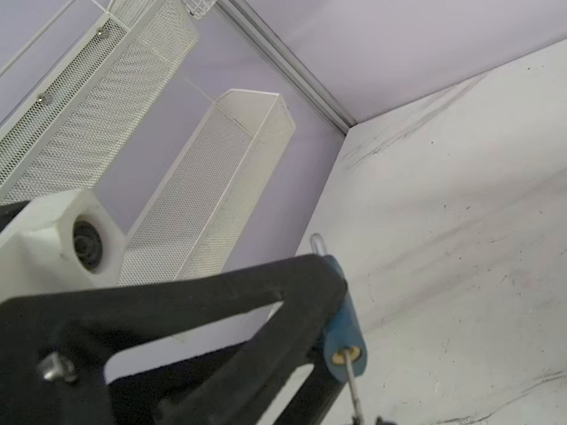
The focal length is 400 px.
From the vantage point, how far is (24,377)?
0.294 feet

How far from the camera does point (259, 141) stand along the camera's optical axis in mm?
544

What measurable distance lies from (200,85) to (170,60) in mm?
153

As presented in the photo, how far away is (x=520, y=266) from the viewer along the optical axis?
0.33 meters

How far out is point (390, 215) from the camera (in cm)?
53.4

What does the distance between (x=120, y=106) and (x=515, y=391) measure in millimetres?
481

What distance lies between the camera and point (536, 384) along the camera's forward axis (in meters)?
0.27

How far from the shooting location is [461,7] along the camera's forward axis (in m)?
0.51

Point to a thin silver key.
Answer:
(352,387)

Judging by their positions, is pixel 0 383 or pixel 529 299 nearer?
pixel 0 383

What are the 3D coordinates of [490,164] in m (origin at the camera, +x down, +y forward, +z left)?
(-0.054, 0.430, -0.246)

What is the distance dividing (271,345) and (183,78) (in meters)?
0.61

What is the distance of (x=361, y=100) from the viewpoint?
0.76 metres

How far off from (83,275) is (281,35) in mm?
661

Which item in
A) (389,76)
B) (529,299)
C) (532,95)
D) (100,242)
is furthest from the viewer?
(389,76)

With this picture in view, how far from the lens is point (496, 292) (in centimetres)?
34.0

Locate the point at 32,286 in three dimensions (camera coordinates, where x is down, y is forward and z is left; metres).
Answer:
(0.023, 0.151, 0.080)

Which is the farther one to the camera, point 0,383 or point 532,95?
point 532,95
